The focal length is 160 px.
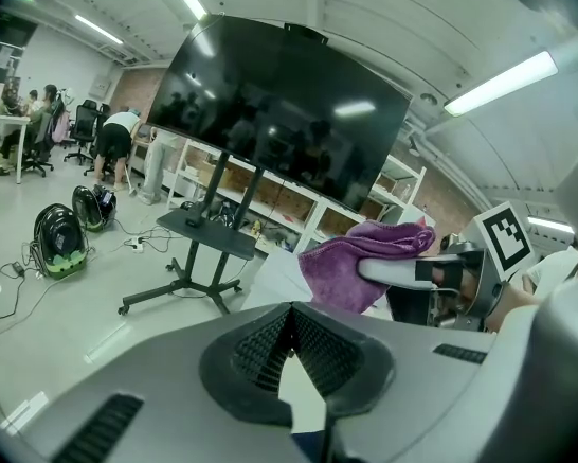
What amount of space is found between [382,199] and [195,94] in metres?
2.405

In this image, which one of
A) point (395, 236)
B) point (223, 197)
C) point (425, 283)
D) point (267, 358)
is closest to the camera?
point (267, 358)

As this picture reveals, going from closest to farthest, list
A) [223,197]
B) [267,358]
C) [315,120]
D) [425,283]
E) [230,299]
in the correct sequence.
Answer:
[267,358], [425,283], [315,120], [230,299], [223,197]

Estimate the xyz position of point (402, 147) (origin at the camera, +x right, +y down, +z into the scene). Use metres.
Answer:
(1.951, -1.410, 2.198)

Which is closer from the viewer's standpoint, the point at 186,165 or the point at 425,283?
the point at 425,283

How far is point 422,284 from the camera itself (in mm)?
116

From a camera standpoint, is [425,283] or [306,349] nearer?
[306,349]

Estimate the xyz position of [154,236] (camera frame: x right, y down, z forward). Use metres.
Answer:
(-1.410, 0.067, 1.375)

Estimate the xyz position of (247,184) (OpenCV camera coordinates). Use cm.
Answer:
(-69.6, -77.6, 254.5)

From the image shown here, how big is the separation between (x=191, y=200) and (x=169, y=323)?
1989 millimetres

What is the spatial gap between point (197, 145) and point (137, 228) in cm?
131.0

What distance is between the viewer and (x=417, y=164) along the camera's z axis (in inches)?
87.74

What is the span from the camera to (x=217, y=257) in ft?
5.459

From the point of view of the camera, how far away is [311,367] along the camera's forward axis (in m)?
0.085

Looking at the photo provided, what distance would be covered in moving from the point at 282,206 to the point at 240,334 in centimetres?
254.1

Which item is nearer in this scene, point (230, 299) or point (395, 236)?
point (395, 236)

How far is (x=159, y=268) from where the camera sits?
1088 millimetres

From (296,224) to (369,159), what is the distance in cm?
139.5

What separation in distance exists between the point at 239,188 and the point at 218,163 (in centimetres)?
187.1

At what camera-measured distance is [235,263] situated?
5.683 feet

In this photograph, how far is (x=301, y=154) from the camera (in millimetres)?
702

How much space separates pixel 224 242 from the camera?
74.3 centimetres

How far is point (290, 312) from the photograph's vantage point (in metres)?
0.101
